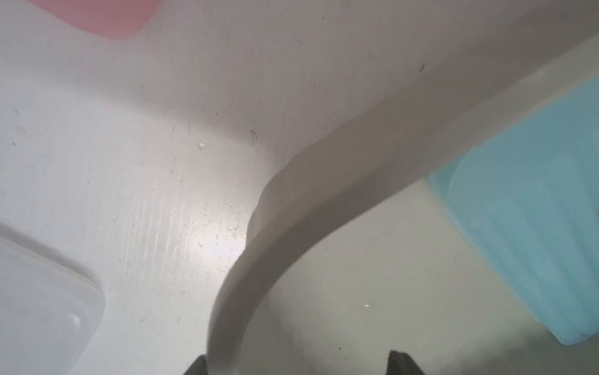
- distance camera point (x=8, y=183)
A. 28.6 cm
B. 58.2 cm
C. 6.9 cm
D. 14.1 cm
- D.
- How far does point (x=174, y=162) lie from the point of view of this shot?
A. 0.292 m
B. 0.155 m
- B.
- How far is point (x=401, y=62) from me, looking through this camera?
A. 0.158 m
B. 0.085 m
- A.
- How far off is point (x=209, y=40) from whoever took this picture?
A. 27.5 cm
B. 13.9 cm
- B.
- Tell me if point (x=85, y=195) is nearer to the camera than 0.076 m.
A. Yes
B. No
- B.
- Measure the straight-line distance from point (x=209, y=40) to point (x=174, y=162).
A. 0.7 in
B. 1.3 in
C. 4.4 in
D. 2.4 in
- D.
